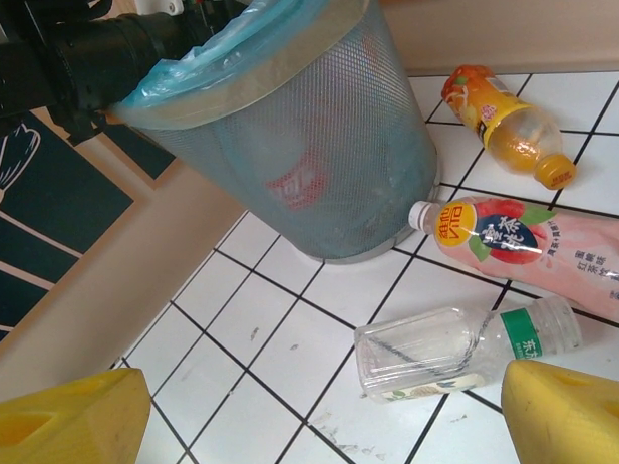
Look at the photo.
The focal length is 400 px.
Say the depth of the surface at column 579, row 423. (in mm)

approx. 65 mm

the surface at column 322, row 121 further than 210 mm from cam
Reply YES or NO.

YES

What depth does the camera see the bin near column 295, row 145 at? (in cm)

approx. 31.8 cm

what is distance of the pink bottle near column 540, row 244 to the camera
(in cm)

approx. 30.1 cm

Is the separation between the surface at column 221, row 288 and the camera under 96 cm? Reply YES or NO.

YES

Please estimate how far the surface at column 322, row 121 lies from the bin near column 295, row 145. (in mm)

approx. 28 mm

